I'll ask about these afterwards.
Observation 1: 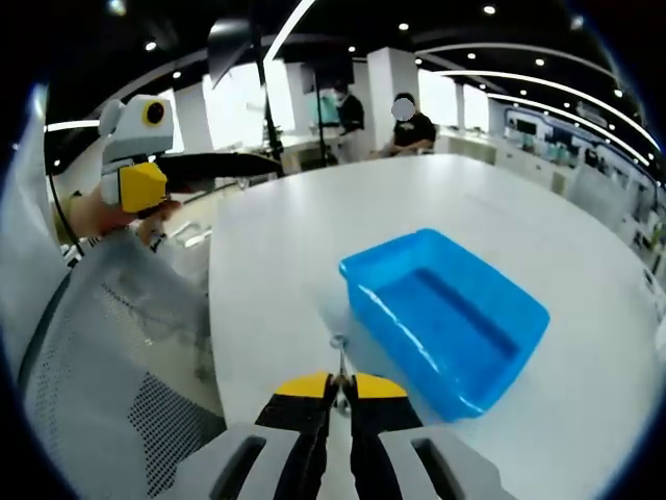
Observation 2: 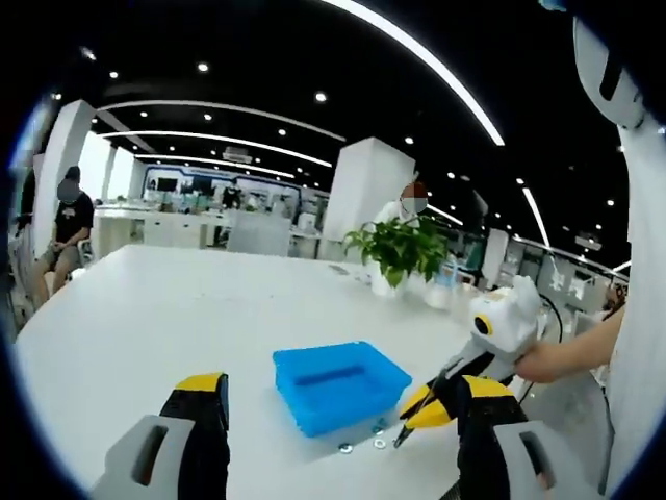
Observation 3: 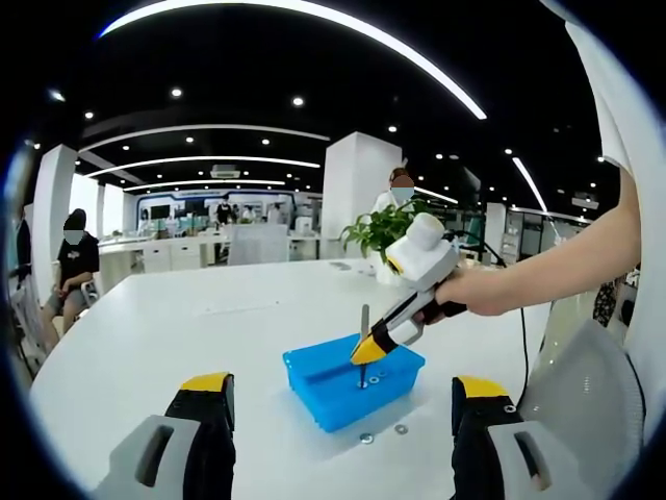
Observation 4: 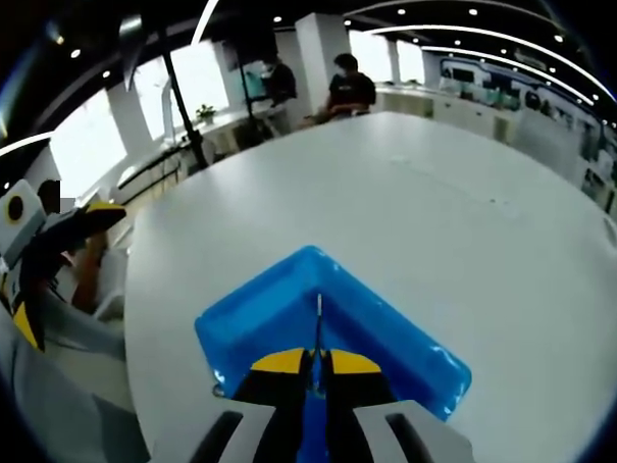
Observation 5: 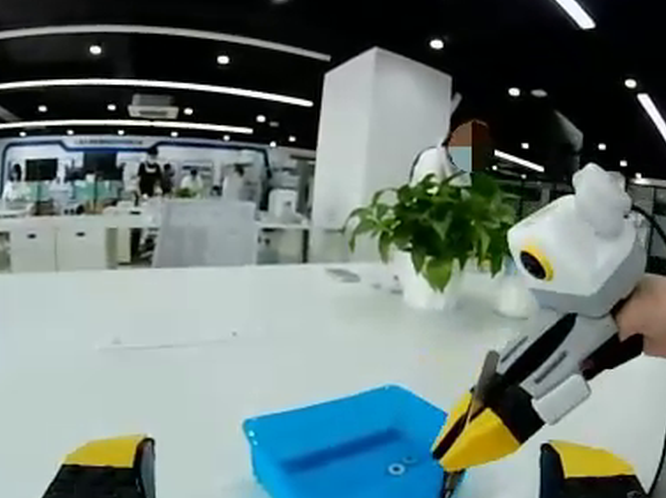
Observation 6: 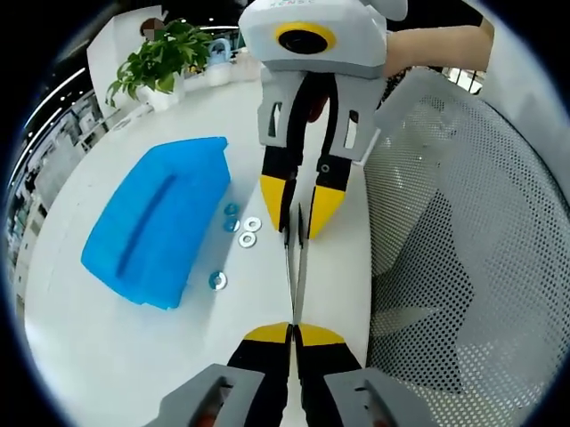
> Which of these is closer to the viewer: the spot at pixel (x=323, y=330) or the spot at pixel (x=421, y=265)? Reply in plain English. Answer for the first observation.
Pretty sure it's the spot at pixel (x=323, y=330).
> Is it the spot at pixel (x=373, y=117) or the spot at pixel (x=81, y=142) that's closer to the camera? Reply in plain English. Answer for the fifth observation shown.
The spot at pixel (x=373, y=117), I think.
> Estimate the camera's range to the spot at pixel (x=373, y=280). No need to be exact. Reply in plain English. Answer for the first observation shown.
It's roughly 227 millimetres from the lens.
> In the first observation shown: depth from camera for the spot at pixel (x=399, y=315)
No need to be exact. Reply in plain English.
That's 207 millimetres.
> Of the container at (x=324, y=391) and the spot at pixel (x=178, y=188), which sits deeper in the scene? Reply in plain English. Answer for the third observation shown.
The spot at pixel (x=178, y=188) sits farther back.
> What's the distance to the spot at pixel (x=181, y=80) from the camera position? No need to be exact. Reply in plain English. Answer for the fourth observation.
It's 2628 millimetres away.
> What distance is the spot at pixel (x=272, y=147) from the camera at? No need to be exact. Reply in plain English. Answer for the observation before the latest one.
Looks like 5241 millimetres.
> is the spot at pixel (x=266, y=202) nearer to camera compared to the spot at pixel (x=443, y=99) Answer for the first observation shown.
yes
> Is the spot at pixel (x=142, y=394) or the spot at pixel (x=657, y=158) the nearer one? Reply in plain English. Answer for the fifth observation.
The spot at pixel (x=142, y=394), by the look of it.
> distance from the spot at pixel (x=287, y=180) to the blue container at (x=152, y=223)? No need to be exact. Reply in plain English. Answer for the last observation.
My estimate is 166 millimetres.
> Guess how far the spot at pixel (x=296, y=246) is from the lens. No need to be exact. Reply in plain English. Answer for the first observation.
Somewhere near 332 millimetres.
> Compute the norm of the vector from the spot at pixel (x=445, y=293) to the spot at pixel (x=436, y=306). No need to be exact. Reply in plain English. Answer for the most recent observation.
Just about 13 millimetres.
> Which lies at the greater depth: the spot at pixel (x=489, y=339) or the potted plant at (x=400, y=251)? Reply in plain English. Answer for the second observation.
It's the potted plant at (x=400, y=251).
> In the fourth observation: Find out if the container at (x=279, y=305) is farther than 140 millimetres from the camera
yes
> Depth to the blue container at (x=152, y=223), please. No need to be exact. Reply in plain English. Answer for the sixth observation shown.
Depth: 171 millimetres.
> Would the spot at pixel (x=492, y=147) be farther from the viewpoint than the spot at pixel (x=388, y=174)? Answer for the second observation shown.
no
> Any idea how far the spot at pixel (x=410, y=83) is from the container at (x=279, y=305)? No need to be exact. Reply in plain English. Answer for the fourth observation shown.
Around 5835 millimetres, point to point.
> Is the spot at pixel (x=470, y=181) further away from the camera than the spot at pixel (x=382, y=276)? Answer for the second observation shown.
yes
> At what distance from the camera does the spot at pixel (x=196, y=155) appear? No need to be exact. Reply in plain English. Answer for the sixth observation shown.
Maybe 184 millimetres.
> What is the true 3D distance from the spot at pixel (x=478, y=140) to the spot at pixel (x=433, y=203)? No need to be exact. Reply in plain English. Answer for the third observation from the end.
Looks like 558 millimetres.
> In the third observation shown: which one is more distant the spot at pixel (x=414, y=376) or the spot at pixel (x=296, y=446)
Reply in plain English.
The more distant is the spot at pixel (x=414, y=376).
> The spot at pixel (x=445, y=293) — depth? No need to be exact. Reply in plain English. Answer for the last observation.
Maybe 109 millimetres.
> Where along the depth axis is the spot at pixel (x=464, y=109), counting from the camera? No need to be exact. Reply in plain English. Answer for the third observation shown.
Depth: 2008 millimetres.
